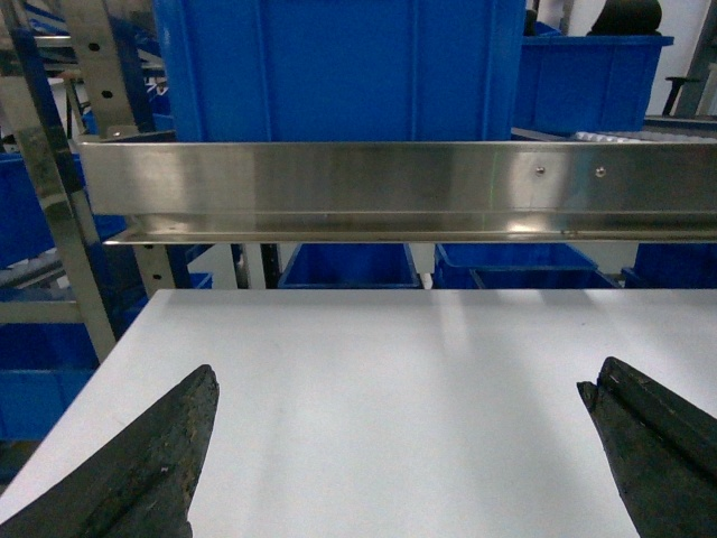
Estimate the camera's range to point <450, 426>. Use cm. Roughly 36.5 cm
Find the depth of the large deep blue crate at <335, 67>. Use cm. Roughly 40.7 cm
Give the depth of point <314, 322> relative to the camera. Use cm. Roughly 49.4 cm
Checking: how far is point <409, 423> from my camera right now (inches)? Roughly 14.5 in
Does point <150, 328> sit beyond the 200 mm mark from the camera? Yes
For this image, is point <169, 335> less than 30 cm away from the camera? No
